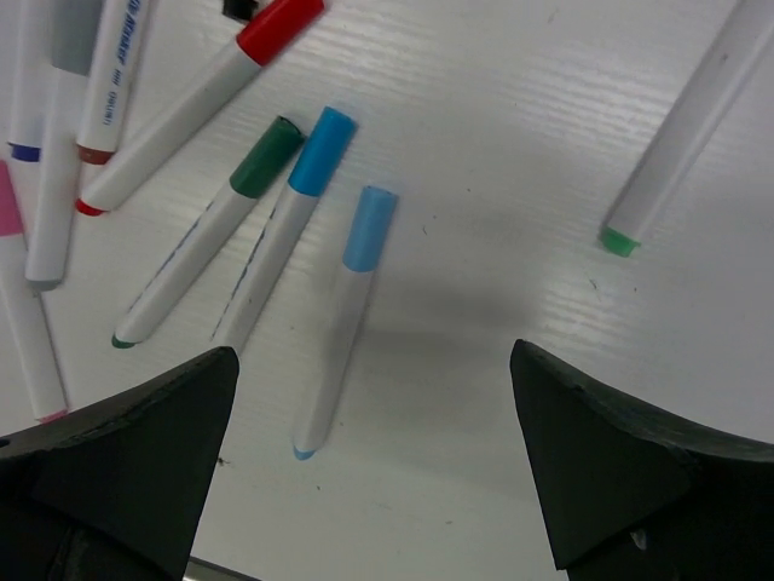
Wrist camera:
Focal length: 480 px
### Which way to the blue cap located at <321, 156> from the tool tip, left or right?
left

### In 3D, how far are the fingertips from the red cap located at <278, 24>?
11.2 cm

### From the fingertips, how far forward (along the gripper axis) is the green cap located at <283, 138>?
6.8 cm

